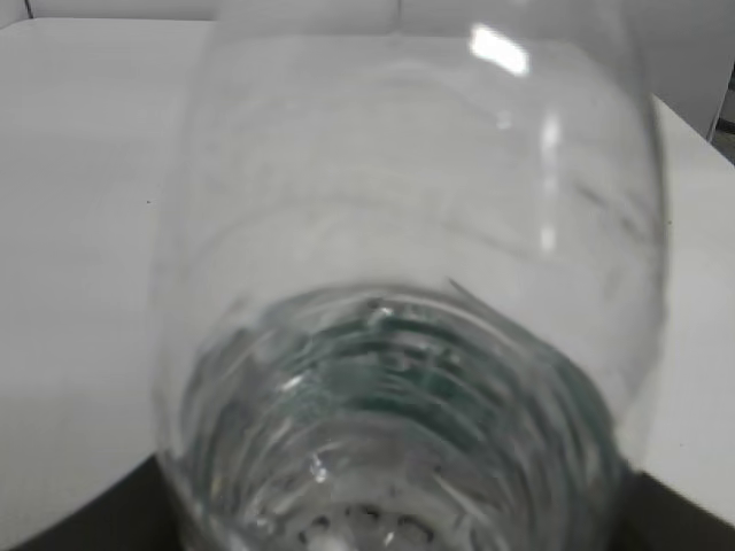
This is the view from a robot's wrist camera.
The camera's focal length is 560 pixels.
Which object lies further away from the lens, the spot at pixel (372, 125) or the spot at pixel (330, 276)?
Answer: The spot at pixel (372, 125)
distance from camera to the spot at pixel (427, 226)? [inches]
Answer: 11.0 inches
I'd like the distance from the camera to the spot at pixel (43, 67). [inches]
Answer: 18.5 inches
